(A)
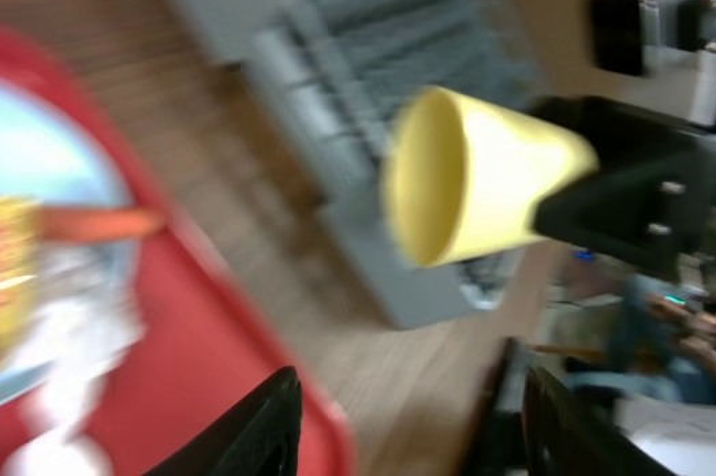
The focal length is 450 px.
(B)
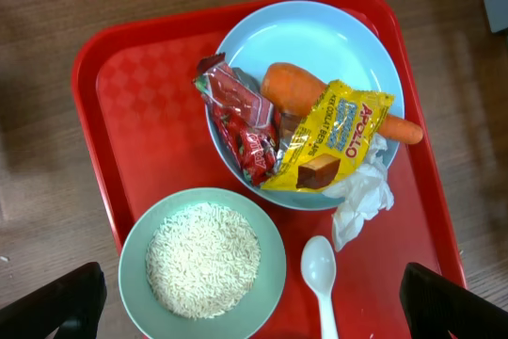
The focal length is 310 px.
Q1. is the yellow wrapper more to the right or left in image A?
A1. Left

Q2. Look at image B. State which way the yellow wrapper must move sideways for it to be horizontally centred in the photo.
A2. Left

